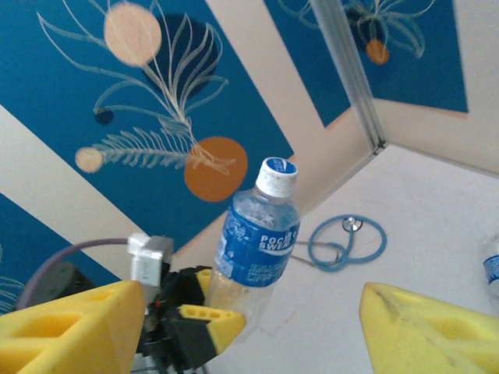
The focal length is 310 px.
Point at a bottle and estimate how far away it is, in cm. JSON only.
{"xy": [260, 229], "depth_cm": 24.2}
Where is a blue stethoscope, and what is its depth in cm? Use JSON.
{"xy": [352, 222], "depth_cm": 70.9}
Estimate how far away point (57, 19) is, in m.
0.51
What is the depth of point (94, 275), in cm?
70.5
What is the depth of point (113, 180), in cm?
64.5
